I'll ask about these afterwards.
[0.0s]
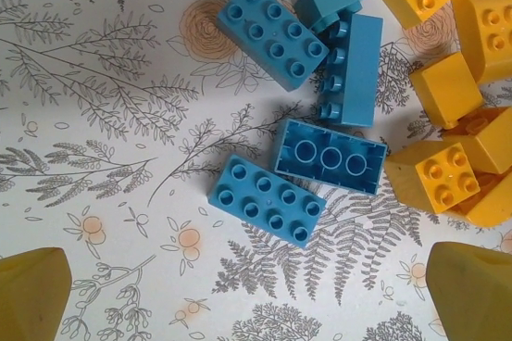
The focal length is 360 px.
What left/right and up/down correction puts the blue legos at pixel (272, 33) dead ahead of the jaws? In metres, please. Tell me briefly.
The offset is 0.016 metres to the right and 0.030 metres up.
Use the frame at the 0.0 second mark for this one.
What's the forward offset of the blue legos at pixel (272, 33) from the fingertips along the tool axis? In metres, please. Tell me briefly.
0.144 metres or so.
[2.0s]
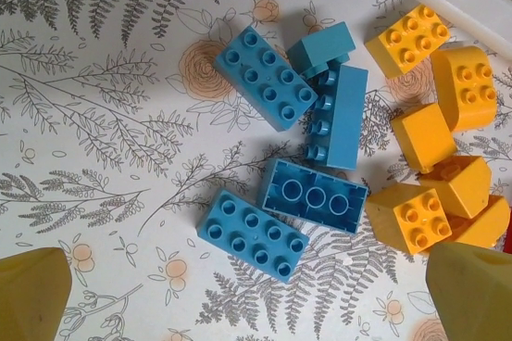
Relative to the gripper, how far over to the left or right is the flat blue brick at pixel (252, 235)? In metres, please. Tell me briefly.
0.005 metres to the right, roughly.
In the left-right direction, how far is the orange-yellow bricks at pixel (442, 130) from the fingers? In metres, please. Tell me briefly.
I'd say 0.138 metres to the right.
